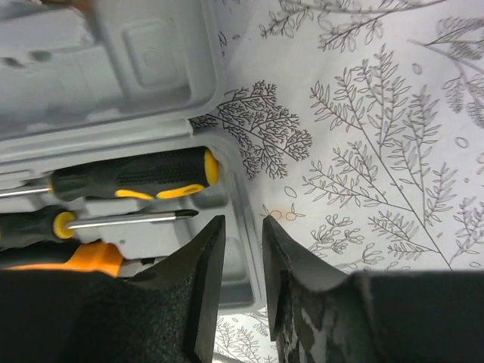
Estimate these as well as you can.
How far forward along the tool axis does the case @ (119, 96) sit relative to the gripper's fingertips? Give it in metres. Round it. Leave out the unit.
0.03
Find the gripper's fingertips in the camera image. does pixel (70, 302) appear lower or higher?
lower
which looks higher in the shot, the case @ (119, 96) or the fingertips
the case @ (119, 96)
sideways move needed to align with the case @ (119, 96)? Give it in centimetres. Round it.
6 left
